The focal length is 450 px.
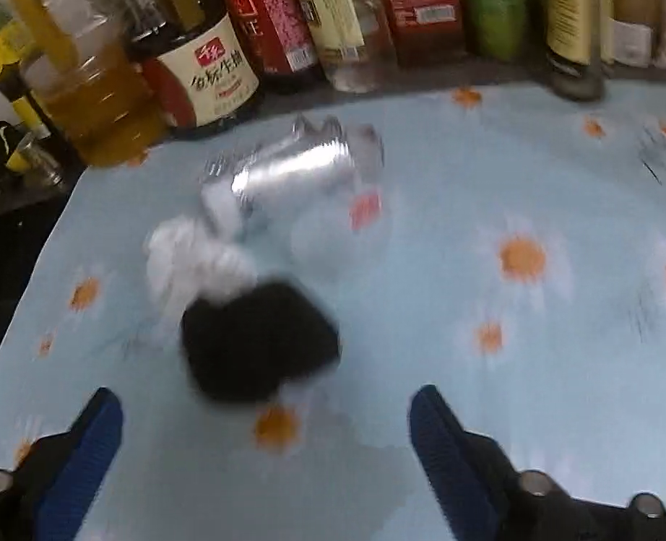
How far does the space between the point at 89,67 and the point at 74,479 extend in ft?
1.214

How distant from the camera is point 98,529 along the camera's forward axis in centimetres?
19.0

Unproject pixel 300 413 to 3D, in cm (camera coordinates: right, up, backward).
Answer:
(-1.5, -7.1, -21.1)

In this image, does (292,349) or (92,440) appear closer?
(92,440)

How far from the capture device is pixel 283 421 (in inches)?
8.31

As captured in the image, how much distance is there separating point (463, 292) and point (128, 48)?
0.312 meters

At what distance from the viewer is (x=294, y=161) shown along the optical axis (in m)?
0.254

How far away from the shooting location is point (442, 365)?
0.209 m

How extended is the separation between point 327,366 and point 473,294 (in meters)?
0.085

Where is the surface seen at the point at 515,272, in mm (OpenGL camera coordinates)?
(100, -1, -228)

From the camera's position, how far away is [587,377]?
0.185 metres

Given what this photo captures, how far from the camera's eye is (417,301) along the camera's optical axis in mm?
232

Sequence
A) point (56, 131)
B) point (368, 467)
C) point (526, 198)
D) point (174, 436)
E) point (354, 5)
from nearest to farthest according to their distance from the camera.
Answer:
point (368, 467)
point (174, 436)
point (526, 198)
point (354, 5)
point (56, 131)

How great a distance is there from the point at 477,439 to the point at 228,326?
0.136 meters

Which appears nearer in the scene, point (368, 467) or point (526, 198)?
point (368, 467)

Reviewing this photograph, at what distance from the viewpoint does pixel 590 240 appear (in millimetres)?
226

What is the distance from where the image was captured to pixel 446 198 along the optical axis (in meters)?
0.268

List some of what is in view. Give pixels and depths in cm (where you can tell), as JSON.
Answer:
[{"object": "black crumpled wad", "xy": [259, 341], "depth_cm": 19.2}, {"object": "white crumpled paper", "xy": [187, 261], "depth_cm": 22.4}, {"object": "daisy tablecloth", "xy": [591, 379], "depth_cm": 18.4}, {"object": "clear plastic bottle", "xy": [303, 170]}]
